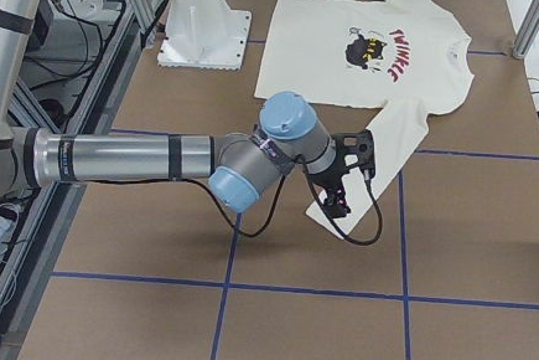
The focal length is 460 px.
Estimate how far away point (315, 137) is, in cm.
69.1
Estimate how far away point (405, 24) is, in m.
1.538
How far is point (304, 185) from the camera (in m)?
1.171
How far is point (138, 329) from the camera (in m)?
0.969
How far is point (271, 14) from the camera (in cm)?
156.1
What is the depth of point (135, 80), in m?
1.374
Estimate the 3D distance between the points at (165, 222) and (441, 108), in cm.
80.8
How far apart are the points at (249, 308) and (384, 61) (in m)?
0.842
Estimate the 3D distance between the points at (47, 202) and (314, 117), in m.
1.771
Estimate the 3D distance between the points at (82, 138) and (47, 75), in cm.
202.4
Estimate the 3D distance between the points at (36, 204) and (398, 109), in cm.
160.1
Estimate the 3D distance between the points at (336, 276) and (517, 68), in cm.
87.7
